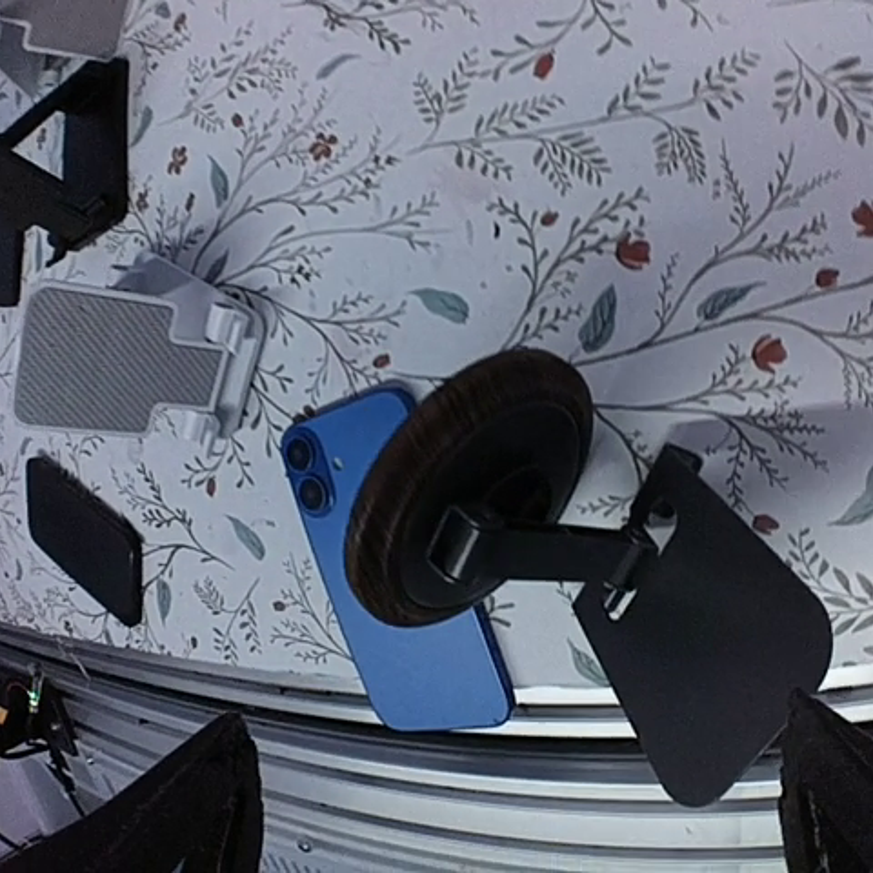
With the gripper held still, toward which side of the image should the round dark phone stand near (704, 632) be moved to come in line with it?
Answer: left
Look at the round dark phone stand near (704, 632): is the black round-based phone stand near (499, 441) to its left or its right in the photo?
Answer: left
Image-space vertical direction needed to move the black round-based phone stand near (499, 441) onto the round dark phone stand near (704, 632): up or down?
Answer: down
